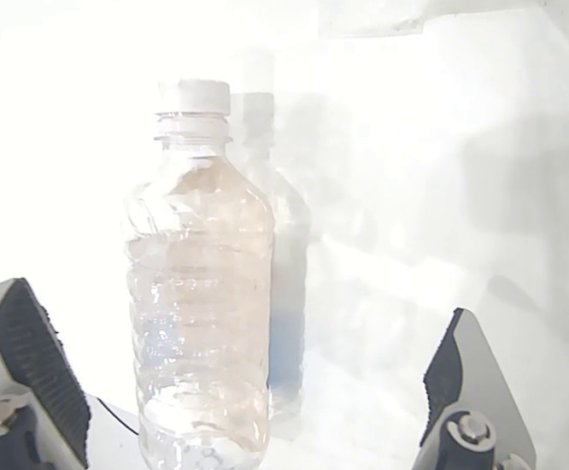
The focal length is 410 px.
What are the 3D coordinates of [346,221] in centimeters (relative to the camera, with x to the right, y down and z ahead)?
(2.6, -0.5, 18.1)

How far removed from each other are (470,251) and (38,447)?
15.5 centimetres

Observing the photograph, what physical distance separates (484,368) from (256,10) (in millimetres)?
160

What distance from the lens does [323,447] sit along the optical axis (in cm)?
21.0

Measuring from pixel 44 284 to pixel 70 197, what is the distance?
8.0 centimetres

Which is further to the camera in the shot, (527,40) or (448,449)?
(527,40)

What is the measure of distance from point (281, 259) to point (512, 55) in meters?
0.116

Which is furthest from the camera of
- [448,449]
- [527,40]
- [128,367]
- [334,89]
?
[128,367]

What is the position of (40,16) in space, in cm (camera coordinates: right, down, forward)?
(-13.7, -12.4, 22.9)

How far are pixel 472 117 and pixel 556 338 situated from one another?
88mm

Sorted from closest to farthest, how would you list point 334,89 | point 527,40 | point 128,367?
1. point 527,40
2. point 334,89
3. point 128,367

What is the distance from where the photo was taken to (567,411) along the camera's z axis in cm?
15.8

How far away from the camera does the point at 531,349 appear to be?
16.0 cm

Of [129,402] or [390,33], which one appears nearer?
[390,33]

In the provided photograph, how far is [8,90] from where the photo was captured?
253mm

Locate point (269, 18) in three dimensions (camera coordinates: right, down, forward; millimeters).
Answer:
(-6, -88, 177)

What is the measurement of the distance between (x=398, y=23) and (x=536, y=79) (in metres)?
0.051

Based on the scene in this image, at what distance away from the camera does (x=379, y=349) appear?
0.186 meters

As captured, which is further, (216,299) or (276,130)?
(276,130)

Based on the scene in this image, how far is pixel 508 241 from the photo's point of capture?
6.16 inches

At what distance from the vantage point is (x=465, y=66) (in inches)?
6.00

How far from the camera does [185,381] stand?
0.168 metres

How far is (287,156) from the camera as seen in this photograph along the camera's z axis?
0.186 m
